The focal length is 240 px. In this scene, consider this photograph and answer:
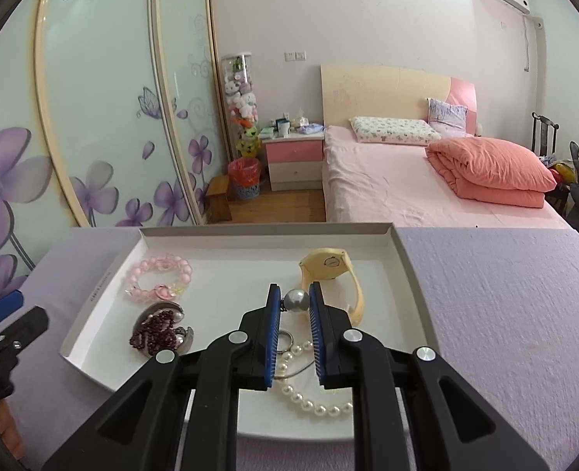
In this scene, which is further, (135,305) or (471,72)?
(471,72)

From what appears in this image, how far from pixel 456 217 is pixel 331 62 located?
5.224 feet

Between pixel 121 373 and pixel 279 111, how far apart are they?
2099mm

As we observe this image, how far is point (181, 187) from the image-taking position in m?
1.40

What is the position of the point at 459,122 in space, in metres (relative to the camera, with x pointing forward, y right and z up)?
(1.501, 1.461, 0.962)

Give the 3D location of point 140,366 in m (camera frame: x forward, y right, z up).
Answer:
(0.162, -0.137, -0.120)

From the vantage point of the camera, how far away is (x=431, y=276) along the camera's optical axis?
223 mm

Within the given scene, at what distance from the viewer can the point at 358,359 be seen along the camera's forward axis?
2.52 inches

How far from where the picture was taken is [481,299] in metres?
0.18

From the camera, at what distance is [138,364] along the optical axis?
0.16m

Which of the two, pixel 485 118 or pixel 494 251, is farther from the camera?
pixel 485 118

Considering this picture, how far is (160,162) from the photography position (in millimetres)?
1164

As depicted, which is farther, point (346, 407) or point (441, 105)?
point (441, 105)

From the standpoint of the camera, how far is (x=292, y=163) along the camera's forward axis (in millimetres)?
1810

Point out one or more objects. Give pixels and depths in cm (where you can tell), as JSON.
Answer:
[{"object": "silver ring", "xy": [284, 336]}, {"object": "pink bed", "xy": [412, 188], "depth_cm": 98.7}, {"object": "yellow watch", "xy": [332, 273], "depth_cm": 22.4}, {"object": "white tray", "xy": [405, 267], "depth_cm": 20.7}, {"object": "grey pearl bead", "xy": [296, 299], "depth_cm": 12.2}, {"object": "folded orange quilt", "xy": [493, 172], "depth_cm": 74.8}]

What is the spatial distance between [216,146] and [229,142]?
26.4cm

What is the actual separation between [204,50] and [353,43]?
47.67 inches

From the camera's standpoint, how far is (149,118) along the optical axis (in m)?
1.01
